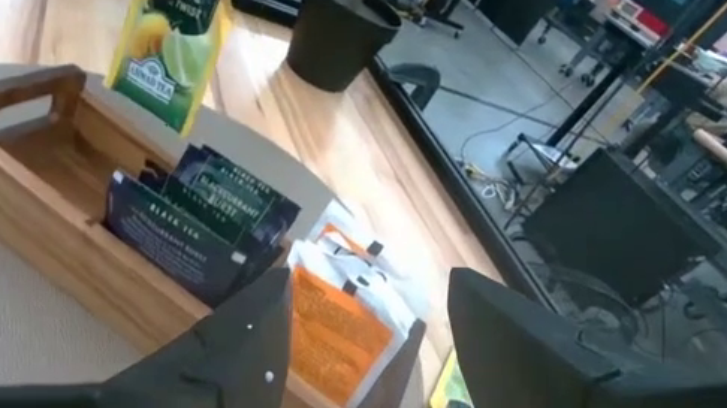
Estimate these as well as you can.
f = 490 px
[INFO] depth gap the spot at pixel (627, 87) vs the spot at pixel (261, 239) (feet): 10
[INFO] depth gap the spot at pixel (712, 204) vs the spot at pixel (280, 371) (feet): 9
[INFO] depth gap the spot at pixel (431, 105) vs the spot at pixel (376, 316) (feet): 9
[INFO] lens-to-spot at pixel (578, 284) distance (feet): 4
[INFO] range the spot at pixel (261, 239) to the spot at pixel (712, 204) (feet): 10
